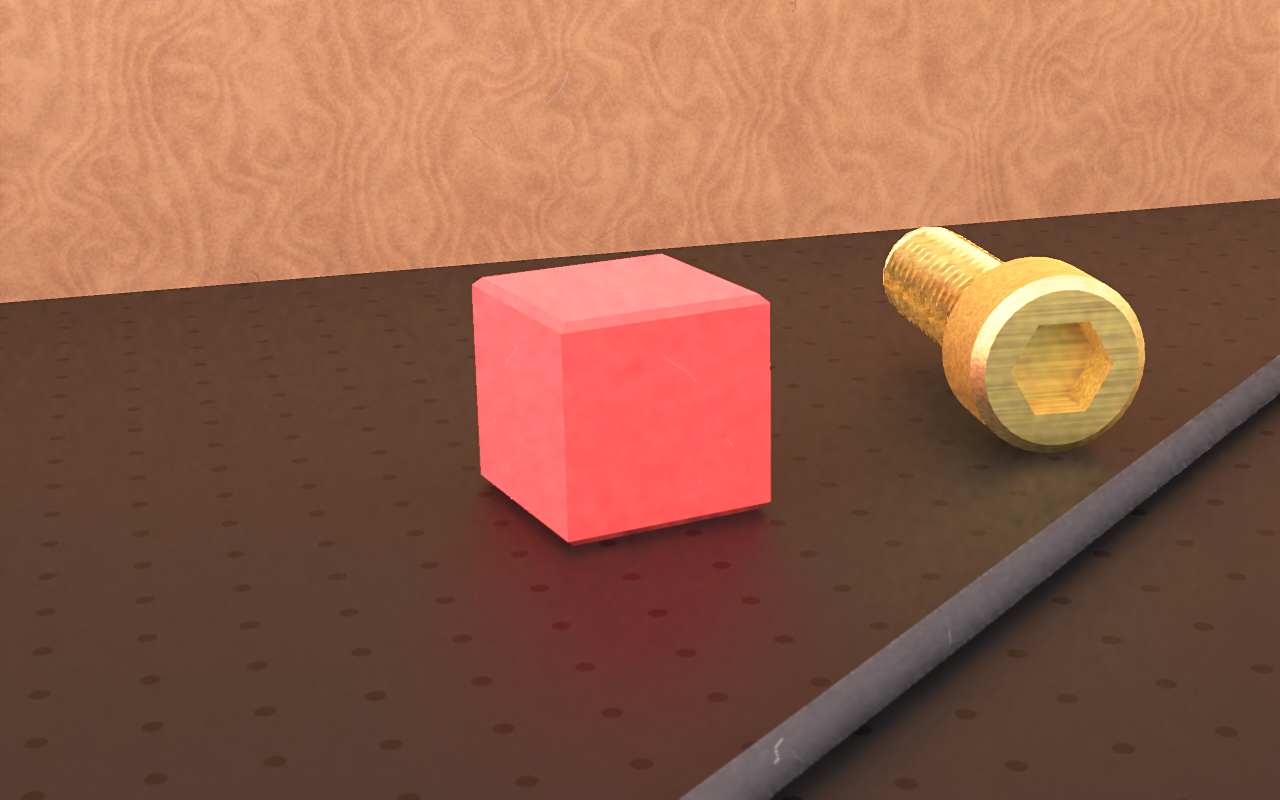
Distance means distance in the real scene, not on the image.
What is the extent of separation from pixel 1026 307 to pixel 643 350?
0.231 ft

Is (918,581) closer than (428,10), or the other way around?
(918,581)

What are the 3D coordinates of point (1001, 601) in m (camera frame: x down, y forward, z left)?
(0.027, 0.249, -0.048)

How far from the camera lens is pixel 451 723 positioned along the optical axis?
227 millimetres

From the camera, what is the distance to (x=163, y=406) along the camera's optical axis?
1.161ft

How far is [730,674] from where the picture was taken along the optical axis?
238 millimetres

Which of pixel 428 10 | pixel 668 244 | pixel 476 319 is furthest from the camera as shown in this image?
pixel 668 244

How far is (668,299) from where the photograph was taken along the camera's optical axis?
28.2 cm

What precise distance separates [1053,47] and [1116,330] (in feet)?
0.648

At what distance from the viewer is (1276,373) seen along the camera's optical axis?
1.119 ft

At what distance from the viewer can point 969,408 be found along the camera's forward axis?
32.0 centimetres

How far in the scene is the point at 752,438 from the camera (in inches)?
11.38

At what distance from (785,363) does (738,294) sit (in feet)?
0.296

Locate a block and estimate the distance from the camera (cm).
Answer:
(623, 395), 27.7 cm

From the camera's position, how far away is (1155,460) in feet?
0.971

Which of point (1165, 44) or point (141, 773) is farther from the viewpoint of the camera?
point (1165, 44)

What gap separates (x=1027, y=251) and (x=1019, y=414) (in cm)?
16.0

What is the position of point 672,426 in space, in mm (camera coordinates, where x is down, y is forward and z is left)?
(4, 282, -5)
